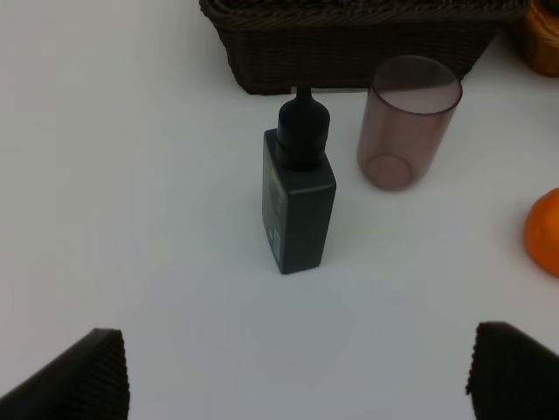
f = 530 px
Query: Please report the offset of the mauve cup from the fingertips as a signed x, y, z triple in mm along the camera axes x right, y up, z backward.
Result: 98, 120, -291
